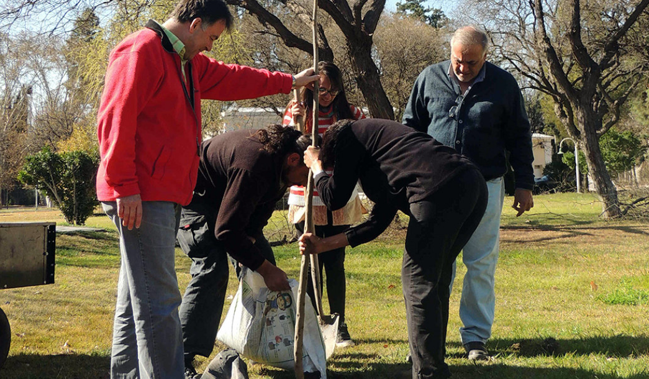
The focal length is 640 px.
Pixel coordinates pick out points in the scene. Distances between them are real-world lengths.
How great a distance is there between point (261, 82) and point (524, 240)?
31.4 ft

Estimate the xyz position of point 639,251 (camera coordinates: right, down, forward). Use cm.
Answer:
(485, 95, 971)

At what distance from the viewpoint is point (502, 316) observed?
5.61 metres

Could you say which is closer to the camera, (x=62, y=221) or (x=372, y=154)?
(x=372, y=154)

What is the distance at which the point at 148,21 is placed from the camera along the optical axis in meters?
3.06

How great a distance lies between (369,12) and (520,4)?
5.29 m

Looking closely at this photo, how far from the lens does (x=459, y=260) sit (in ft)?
31.9

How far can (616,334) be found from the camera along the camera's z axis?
4.65 meters

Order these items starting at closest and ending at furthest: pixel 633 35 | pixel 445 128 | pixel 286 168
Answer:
pixel 286 168 → pixel 445 128 → pixel 633 35

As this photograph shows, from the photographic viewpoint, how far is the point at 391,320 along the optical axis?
18.4 ft

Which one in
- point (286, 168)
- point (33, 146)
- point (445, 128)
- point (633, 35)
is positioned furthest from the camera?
point (33, 146)

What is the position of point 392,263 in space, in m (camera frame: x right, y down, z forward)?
(1.00, 1.10, 9.43)

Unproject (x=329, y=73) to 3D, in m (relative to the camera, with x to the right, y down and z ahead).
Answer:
(0.04, -0.85, 4.68)

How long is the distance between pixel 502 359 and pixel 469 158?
1334mm

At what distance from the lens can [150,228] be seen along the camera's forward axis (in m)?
2.85

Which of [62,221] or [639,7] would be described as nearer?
[639,7]

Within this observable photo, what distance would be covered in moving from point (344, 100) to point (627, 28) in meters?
13.1

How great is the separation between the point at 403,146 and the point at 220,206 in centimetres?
112

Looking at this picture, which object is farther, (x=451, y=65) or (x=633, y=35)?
(x=633, y=35)

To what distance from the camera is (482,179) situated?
3386mm

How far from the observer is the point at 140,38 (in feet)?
9.41

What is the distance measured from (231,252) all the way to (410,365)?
4.71 ft

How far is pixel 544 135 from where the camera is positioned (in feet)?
166
